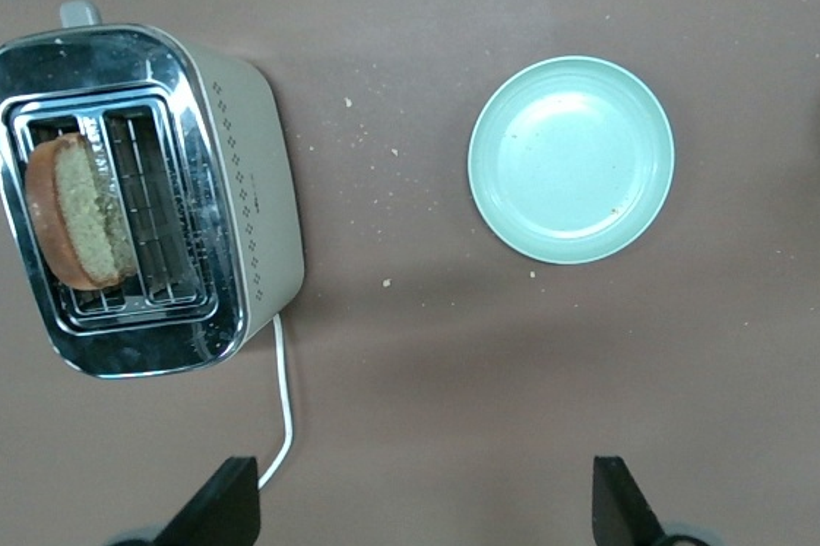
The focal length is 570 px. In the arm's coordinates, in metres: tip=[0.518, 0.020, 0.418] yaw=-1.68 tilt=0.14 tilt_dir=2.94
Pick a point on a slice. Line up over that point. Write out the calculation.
Slice: pixel (76, 218)
Spot straight below the gripper: (458, 222)
Gap right in the image ~ -0.241 m
Gap up in the image ~ 0.044 m
Image right, in the arm's axes = (cos(yaw), sin(yaw)) = (cos(-1.68), sin(-1.68)) = (-0.109, -0.994)
Image up, in the arm's axes = (-sin(yaw), cos(yaw)) = (0.994, -0.109)
Move = gap right * image right + gap up * image up = -0.241 * (-0.109, -0.994) + 0.044 * (0.994, -0.109) = (0.070, 0.235) m
Target = tip + move = (0.518, 0.020) + (0.070, 0.235) = (0.588, 0.255) m
Length of the move = sqrt(0.070**2 + 0.235**2) = 0.245 m
Lined up to begin with (within 0.02 m)? 0.245 >= 0.02, so no
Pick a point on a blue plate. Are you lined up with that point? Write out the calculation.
Blue plate: pixel (570, 149)
Spot straight below the gripper: (458, 222)
Gap right in the image ~ 0.112 m
Gap up in the image ~ 0.071 m
Image right, in the arm's axes = (cos(yaw), sin(yaw)) = (cos(-1.68), sin(-1.68)) = (-0.109, -0.994)
Image up, in the arm's axes = (-sin(yaw), cos(yaw)) = (0.994, -0.109)
Move = gap right * image right + gap up * image up = 0.112 * (-0.109, -0.994) + 0.071 * (0.994, -0.109) = (0.058, -0.119) m
Target = tip + move = (0.518, 0.020) + (0.058, -0.119) = (0.576, -0.099) m
Length of the move = sqrt(0.058**2 + (-0.119)**2) = 0.132 m
Lined up (within 0.02 m)? 0.132 >= 0.02, so no
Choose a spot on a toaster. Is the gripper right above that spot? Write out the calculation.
Toaster: pixel (174, 116)
Spot straight below the gripper: (458, 222)
Gap right in the image ~ -0.185 m
Gap up in the image ~ 0.107 m
Image right, in the arm's axes = (cos(yaw), sin(yaw)) = (cos(-1.68), sin(-1.68)) = (-0.109, -0.994)
Image up, in the arm's axes = (-sin(yaw), cos(yaw)) = (0.994, -0.109)
Move = gap right * image right + gap up * image up = -0.185 * (-0.109, -0.994) + 0.107 * (0.994, -0.109) = (0.127, 0.172) m
Target = tip + move = (0.518, 0.020) + (0.127, 0.172) = (0.645, 0.192) m
Length of the move = sqrt(0.127**2 + 0.172**2) = 0.214 m
Lined up (within 0.02 m)? 0.214 >= 0.02, so no
